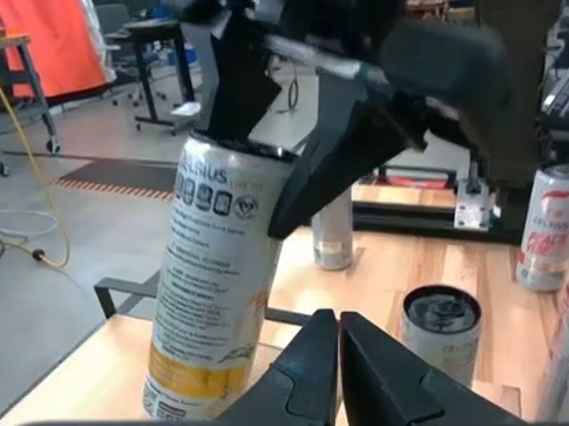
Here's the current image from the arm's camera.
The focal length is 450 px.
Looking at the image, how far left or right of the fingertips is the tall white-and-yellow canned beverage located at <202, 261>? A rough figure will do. 0.05 meters to the left, approximately.
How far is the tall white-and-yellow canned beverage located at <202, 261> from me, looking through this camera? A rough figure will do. Depth: 0.20 meters.
